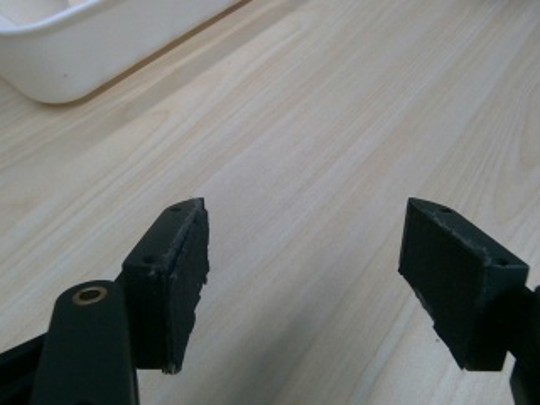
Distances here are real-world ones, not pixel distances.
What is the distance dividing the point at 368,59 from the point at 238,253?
154mm

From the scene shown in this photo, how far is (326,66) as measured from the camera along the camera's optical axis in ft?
0.74

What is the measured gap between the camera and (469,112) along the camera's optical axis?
0.692ft

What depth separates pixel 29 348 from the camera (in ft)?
0.20

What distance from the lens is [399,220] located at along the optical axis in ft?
0.56

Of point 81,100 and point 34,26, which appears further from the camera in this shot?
point 81,100

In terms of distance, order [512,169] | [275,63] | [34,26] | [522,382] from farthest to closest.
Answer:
[275,63], [512,169], [34,26], [522,382]

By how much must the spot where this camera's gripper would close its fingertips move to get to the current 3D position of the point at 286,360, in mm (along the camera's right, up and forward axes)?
(-5, -52, 24)

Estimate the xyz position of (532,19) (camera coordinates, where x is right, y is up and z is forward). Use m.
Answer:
(0.192, 0.134, 0.264)

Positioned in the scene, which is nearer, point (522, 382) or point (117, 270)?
point (522, 382)

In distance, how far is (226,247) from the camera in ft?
0.53

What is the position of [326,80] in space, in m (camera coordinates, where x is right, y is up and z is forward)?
(0.034, 0.073, 0.219)

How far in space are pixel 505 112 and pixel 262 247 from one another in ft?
0.55

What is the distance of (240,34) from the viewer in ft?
0.78

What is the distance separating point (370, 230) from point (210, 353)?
0.285 ft

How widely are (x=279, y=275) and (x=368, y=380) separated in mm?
52

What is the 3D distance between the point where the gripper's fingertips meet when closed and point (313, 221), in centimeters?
5.6

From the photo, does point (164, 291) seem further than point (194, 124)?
No

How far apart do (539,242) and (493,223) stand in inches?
0.84

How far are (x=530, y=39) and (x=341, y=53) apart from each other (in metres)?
0.14

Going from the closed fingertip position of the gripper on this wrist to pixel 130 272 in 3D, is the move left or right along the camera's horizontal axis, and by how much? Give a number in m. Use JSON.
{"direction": "left", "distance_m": 0.037}

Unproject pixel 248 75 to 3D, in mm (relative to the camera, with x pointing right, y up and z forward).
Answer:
(-13, 76, 218)

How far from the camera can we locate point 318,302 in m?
0.15

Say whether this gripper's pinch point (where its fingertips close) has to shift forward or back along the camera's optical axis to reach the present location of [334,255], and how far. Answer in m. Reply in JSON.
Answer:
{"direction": "forward", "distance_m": 0.047}

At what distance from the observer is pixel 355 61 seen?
0.23 meters

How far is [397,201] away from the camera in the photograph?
0.18m

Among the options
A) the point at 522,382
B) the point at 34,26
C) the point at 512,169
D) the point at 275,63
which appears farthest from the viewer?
the point at 275,63
